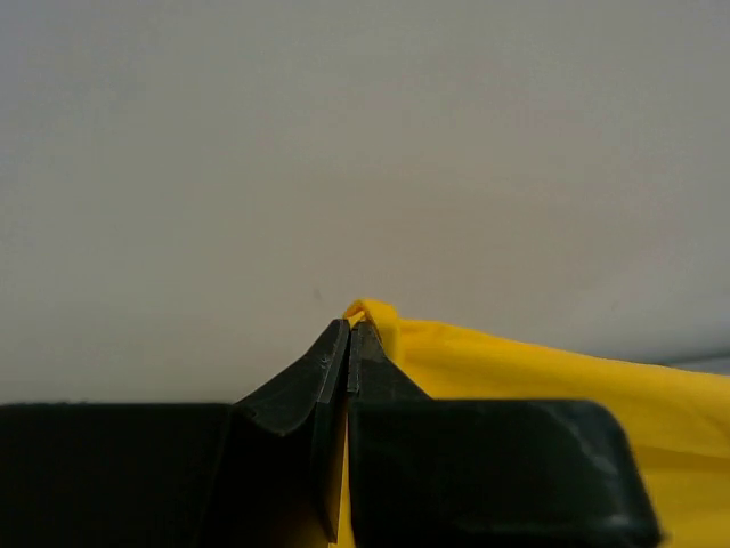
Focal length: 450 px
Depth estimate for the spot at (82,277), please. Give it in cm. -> 39.1
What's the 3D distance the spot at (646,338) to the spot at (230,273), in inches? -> 24.6
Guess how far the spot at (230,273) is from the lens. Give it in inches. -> 16.5
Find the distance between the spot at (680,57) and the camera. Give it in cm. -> 33.5
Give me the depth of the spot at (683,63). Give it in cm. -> 33.9
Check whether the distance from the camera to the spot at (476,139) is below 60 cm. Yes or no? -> yes
